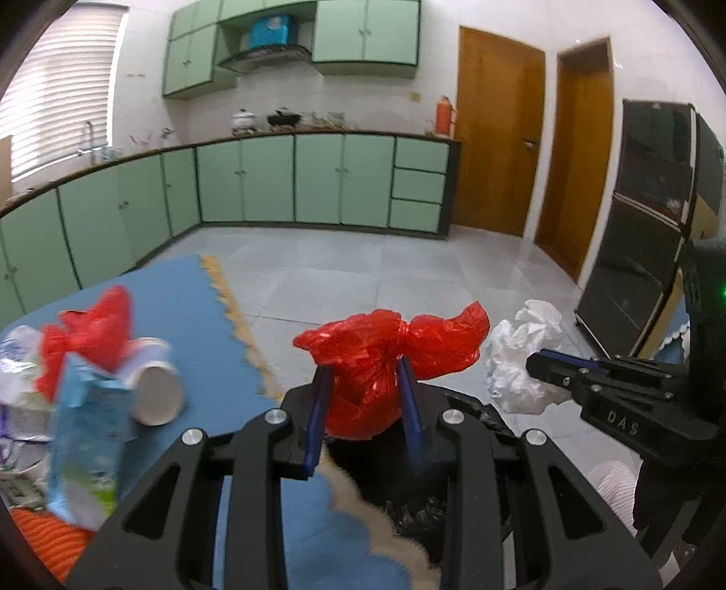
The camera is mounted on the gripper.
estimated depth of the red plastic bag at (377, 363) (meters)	0.12
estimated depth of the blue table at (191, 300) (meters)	0.29
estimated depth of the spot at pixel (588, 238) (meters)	1.63
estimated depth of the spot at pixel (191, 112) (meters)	2.05
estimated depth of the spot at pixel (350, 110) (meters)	2.07
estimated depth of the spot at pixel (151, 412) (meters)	0.15
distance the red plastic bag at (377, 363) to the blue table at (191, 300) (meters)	0.28
